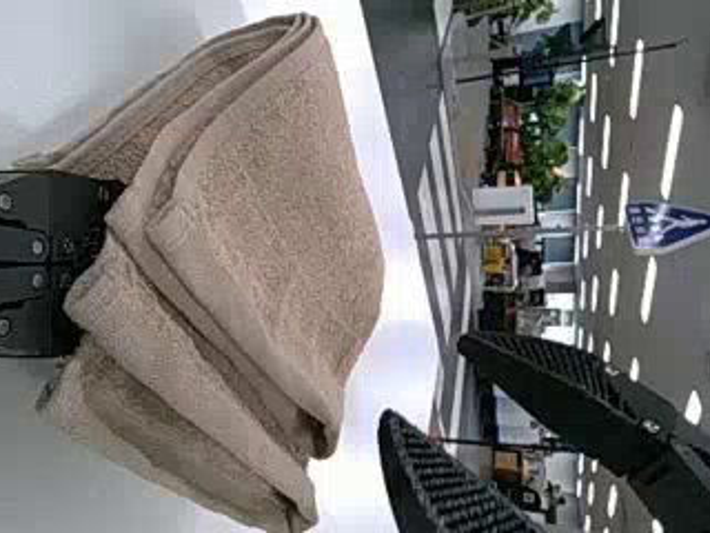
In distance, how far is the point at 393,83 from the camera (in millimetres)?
3387

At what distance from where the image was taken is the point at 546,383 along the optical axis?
0.183m

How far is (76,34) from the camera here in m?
0.156

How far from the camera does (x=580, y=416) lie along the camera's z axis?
17.8cm

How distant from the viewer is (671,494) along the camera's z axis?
0.164 m

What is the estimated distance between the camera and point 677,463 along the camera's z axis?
0.538 feet

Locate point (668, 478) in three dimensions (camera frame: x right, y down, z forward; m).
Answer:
(0.101, 0.069, 0.165)

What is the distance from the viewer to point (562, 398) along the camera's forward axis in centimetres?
18.0

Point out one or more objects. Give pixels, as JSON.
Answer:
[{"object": "blue pedestrian sign", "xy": [668, 225]}]

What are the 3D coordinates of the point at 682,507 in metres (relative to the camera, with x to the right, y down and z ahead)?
(0.103, 0.076, 0.162)

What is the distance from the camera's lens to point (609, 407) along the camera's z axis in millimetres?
174
